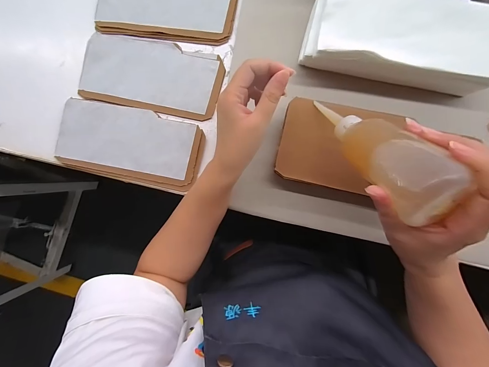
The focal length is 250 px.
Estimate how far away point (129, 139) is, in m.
0.378
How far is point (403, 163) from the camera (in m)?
0.230
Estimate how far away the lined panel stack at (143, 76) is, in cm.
39.0
